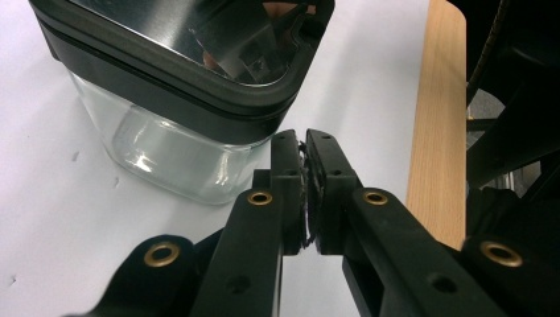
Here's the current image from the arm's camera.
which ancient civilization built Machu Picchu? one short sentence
The Inca built Machu Picchu.
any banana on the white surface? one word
No
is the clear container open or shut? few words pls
shut, lid on
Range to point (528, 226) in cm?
25.7 centimeters.
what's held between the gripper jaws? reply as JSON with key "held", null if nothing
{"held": null}
